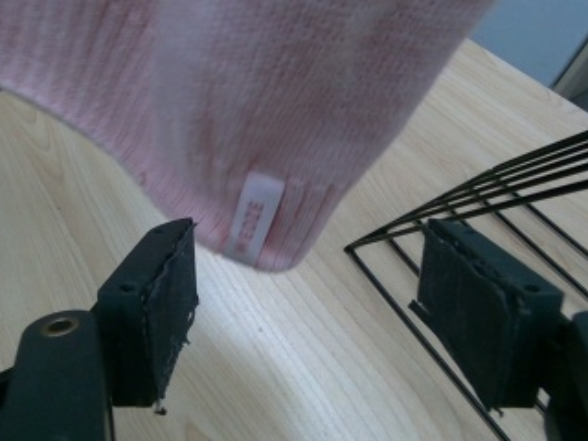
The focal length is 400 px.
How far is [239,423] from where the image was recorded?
222mm

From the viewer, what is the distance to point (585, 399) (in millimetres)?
57

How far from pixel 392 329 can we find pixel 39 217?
0.264 metres

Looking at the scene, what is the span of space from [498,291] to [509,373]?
1.4cm

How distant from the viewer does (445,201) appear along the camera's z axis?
32.1 cm

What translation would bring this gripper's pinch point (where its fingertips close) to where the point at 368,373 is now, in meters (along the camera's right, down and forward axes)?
(0.042, 0.087, 0.133)

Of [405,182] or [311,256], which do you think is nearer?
[311,256]

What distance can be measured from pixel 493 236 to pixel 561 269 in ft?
0.167

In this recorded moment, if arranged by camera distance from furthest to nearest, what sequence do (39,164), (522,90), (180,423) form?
(522,90) → (39,164) → (180,423)

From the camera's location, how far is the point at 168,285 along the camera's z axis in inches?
3.01

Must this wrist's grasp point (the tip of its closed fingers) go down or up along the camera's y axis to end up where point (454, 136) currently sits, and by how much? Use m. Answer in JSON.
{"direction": "up", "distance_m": 0.085}

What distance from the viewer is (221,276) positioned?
0.273 m

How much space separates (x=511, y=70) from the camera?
0.453 meters

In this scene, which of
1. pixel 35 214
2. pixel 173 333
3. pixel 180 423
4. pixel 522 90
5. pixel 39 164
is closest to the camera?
pixel 173 333

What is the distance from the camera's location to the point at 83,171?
31.5 centimetres

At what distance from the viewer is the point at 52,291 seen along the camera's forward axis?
0.834 ft

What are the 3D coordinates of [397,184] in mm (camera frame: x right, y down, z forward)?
(86, -30, 338)

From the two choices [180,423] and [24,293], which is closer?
[180,423]

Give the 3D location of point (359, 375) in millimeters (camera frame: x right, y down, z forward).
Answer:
(39, 94, 244)

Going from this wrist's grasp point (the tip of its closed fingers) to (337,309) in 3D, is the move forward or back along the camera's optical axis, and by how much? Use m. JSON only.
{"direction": "forward", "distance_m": 0.155}

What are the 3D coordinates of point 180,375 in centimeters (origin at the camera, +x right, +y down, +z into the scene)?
(-6.7, 9.2, 23.3)

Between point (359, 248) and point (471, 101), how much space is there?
0.743 feet

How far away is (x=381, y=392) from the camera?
240 mm

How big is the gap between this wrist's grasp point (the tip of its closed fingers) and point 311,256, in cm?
17.9

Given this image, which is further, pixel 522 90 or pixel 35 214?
pixel 522 90

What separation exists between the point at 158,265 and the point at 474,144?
1.199 ft

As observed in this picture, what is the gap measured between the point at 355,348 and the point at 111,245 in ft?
0.599
